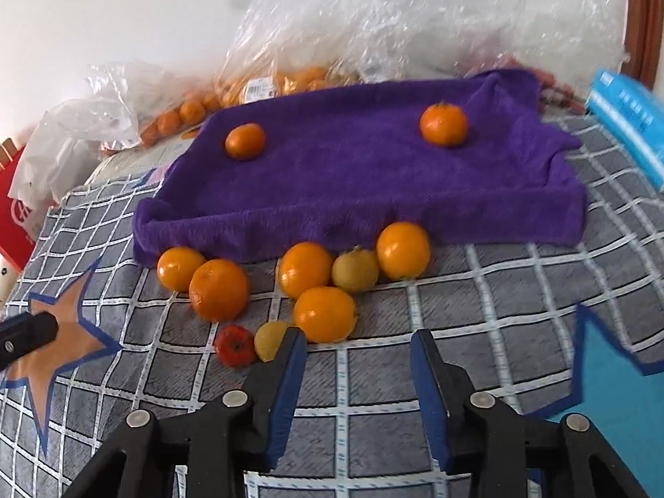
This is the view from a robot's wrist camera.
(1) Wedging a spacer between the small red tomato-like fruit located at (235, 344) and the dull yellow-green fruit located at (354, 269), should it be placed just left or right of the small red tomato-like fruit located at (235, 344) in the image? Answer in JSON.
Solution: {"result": "right"}
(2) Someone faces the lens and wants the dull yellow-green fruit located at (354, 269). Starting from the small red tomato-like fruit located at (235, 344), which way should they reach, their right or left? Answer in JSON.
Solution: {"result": "left"}
